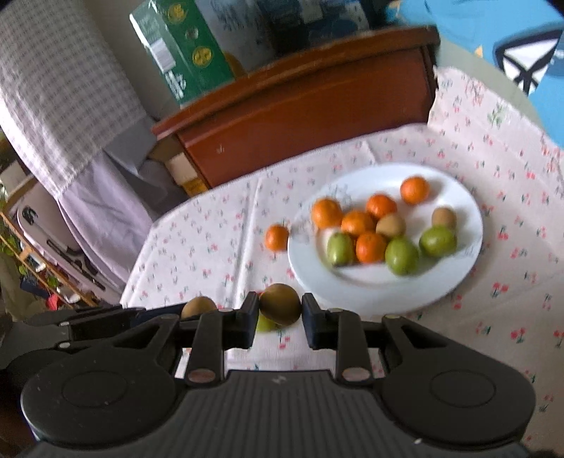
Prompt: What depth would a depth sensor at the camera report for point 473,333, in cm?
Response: 14.5cm

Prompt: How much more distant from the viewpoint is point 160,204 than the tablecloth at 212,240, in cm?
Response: 25.2cm

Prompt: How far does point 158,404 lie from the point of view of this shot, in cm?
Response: 4.3cm

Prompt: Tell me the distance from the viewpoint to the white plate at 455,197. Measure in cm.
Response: 22.5cm

